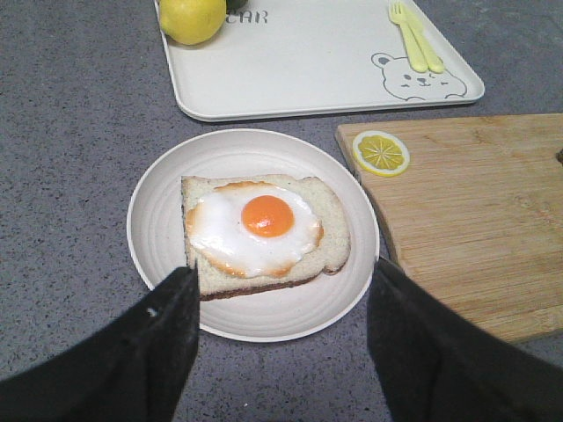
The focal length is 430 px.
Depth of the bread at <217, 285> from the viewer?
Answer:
31.1 cm.
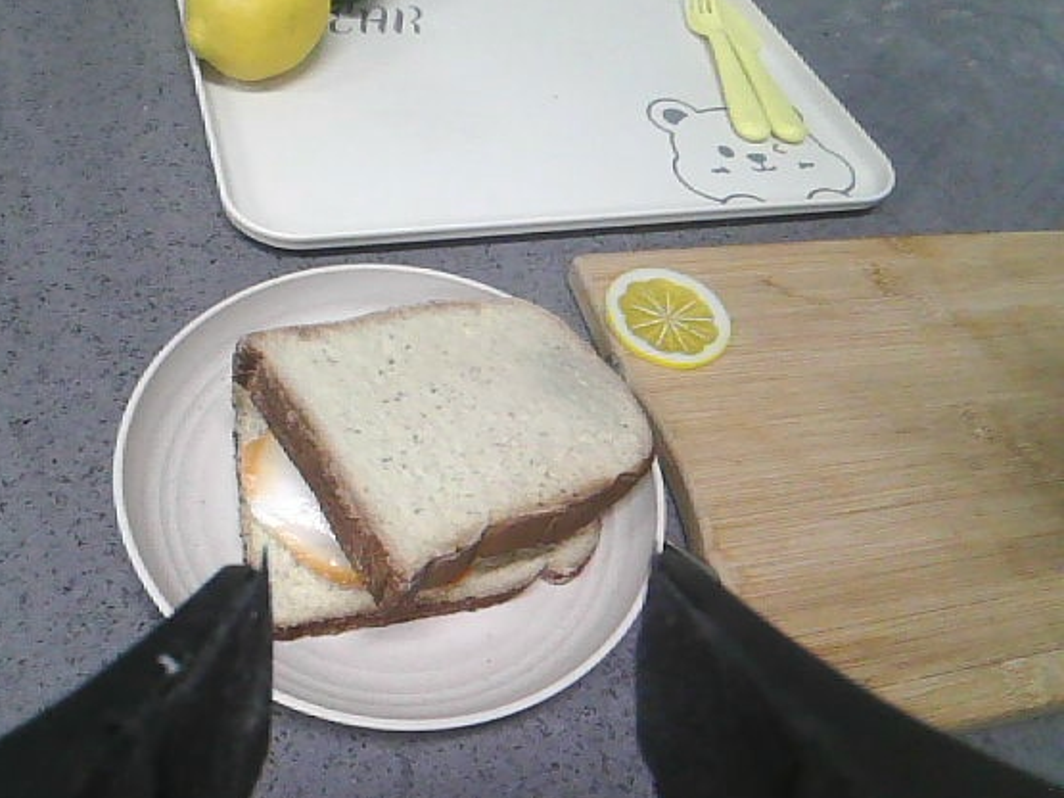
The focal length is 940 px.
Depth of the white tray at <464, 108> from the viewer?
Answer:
52.3 cm.
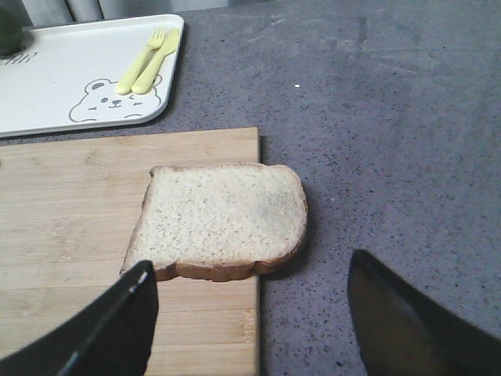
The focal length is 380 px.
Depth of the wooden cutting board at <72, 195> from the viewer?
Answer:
37.1 cm.
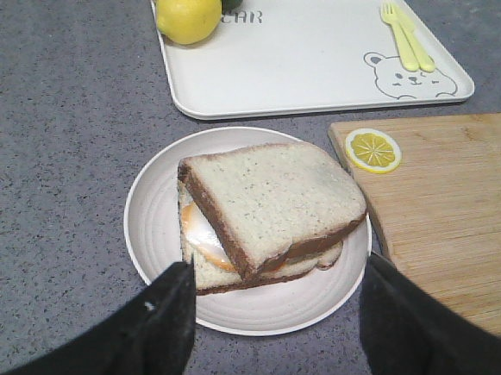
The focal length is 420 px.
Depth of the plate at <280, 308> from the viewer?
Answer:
32.1 cm.
